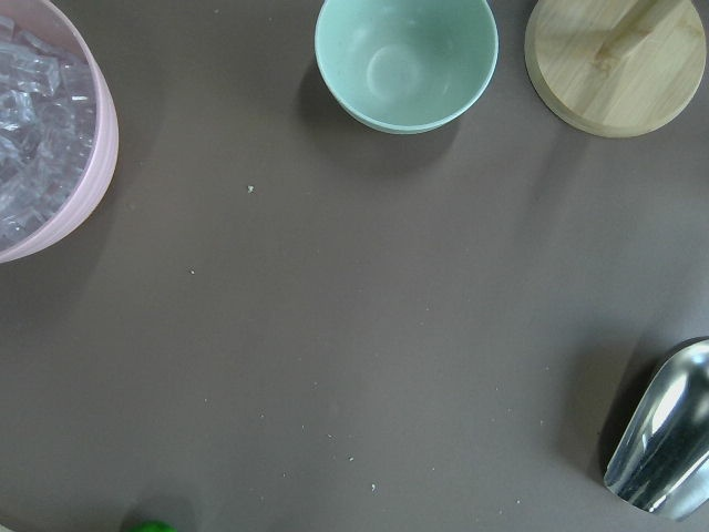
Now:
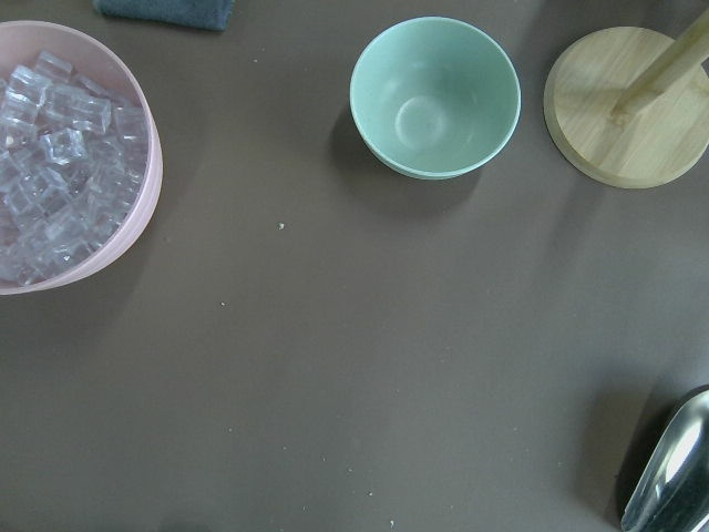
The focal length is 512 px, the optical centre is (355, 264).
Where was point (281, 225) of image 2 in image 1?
[250, 188]
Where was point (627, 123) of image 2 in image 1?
[612, 68]
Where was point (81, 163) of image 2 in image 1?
[31, 128]
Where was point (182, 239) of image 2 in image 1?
[146, 206]
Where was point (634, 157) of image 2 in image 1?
[619, 104]
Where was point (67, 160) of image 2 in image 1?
[15, 125]
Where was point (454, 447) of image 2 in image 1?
[435, 409]
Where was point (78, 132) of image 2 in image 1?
[25, 94]
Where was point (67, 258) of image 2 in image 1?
[18, 230]
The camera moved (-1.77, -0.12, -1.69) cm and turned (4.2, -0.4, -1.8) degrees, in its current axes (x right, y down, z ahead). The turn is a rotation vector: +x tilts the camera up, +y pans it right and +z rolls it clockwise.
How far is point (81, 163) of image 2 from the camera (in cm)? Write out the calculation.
Same point in image 1: (31, 128)
Lens distortion: small
Corrected for the turn = (31, 128) rotated by (-4.2, 0.4, 1.8) degrees = (45, 158)
Disparity in x = 45 - 81 = -36 px
Pixels from centre = 45 - 355 = -310 px
Depth = (focal length * move right - pixels from centre * move ahead) / disparity = (512 * (-1.77) - (-310) * (-1.69)) / (-36) = (-906.24 - 523.9) / (-36) = -1430.14 / (-36) = 39.7 cm
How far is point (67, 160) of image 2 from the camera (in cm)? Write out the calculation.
Same point in image 1: (15, 125)
Lens distortion: small
Corrected for the turn = (15, 125) rotated by (-4.2, 0.4, 1.8) degrees = (30, 155)
Disparity in x = 30 - 67 = -37 px
Pixels from centre = 30 - 355 = -325 px
Depth = (focal length * move right - pixels from centre * move ahead) / disparity = (512 * (-1.77) - (-325) * (-1.69)) / (-37) = (-906.24 - 549.25) / (-37) = -1455.49 / (-37) = 39.3 cm
